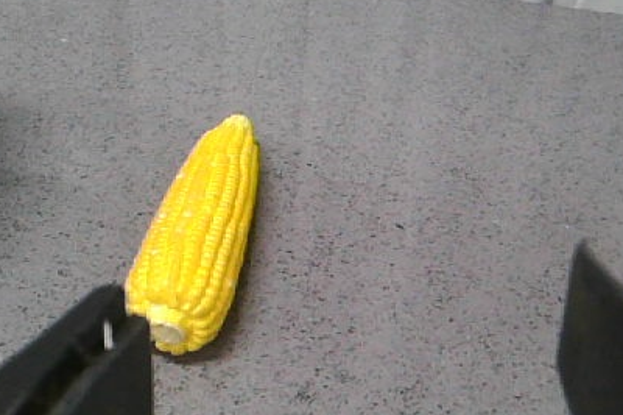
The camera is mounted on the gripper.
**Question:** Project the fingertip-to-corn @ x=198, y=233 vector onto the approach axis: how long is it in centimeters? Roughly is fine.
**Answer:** 24 centimetres more.

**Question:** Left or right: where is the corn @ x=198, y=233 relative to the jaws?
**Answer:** For the corn @ x=198, y=233, it's left.

